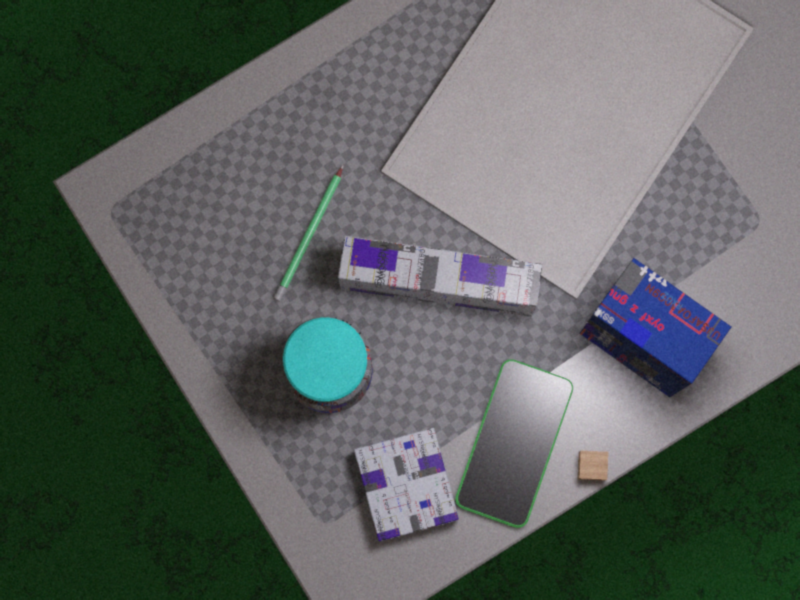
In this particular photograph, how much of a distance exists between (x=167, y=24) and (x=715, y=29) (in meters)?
1.014

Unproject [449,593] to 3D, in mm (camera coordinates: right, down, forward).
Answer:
(62, 370, 2727)

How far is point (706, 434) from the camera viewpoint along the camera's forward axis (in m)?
2.750

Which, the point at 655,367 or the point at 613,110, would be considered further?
the point at 613,110

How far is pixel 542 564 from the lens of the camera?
8.960 ft

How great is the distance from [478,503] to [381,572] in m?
0.107

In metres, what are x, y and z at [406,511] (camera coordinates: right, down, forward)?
(0.006, 0.188, 1.925)

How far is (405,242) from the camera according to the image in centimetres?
198.2

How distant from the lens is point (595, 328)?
1.881 meters

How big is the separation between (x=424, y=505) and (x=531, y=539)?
83.1 centimetres

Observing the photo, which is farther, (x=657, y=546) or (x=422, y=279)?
(x=657, y=546)

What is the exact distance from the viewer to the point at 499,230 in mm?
1980

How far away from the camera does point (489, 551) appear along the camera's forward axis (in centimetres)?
194.8

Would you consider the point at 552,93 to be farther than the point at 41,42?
No

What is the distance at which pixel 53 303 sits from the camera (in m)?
2.773

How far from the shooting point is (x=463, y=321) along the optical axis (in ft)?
6.474

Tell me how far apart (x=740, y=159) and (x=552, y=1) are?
0.744 ft
